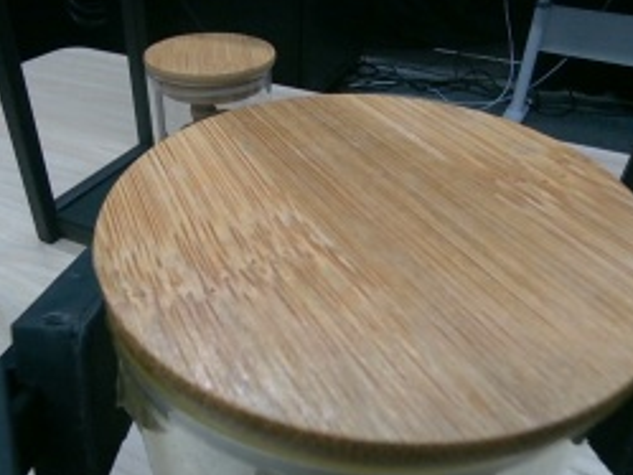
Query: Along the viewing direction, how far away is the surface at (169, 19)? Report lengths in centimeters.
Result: 168.0 cm.
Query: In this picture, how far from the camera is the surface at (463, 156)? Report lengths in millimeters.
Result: 90 mm.
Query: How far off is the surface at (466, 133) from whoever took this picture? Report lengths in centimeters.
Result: 9.6 cm.
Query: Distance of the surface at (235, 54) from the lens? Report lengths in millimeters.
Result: 279 mm.
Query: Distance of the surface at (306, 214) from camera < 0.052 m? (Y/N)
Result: N.
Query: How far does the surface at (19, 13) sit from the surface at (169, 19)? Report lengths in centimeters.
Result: 45.5 cm.
